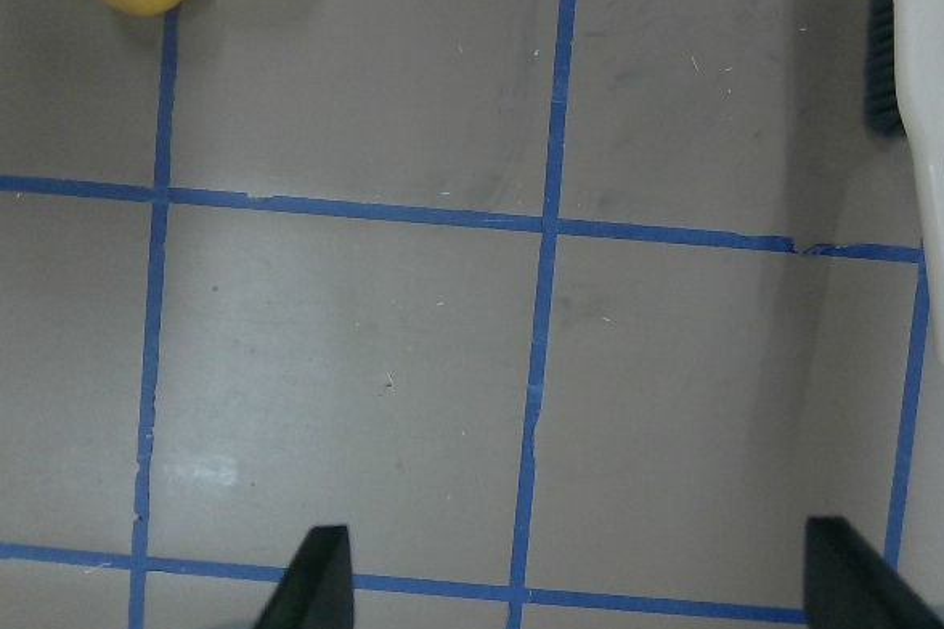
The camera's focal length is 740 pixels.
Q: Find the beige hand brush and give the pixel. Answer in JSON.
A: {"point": [933, 92]}
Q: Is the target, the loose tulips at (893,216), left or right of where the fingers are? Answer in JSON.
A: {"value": null}
